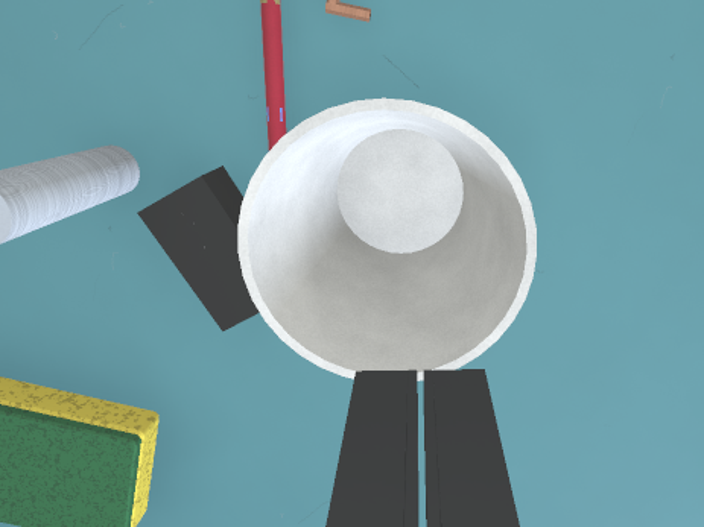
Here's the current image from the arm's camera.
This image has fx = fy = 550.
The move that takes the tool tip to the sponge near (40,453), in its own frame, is 179 millimeters left, 119 millimeters down and 132 millimeters forward.
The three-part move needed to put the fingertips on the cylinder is 125 millimeters left, 15 millimeters up and 92 millimeters forward.
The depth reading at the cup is 249 millimeters.
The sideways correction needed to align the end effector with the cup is 14 millimeters left.
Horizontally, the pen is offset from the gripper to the left.
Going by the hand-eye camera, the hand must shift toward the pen up.
